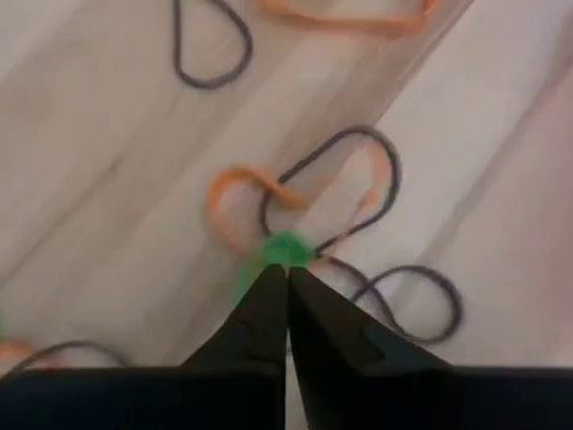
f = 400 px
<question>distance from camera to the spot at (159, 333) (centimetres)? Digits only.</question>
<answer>13.5</answer>
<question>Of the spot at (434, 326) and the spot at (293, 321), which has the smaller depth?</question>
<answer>spot at (293, 321)</answer>
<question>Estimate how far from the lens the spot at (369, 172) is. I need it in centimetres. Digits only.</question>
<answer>15.3</answer>
